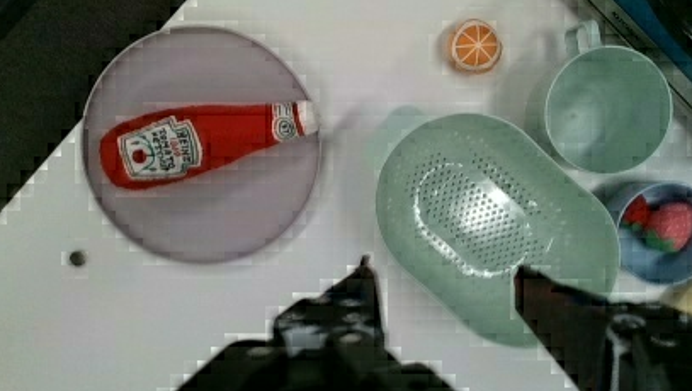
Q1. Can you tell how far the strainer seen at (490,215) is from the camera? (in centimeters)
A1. 53.9 centimeters.

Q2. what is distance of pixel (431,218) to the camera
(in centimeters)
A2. 54.2 centimeters.

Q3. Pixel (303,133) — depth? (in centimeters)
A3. 54.4 centimeters.

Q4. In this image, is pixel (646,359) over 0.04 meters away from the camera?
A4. Yes.

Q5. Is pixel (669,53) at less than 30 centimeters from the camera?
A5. No.

